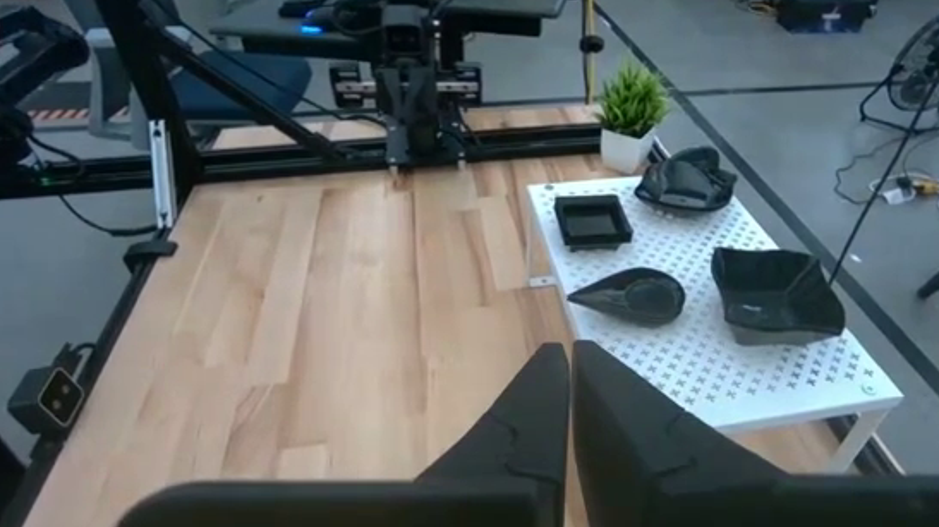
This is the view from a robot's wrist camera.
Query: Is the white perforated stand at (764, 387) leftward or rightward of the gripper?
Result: right
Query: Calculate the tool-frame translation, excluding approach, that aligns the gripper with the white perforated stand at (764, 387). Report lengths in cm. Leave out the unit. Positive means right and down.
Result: 17.0, 16.7
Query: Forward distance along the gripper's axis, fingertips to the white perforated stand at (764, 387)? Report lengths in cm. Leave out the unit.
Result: 25.3
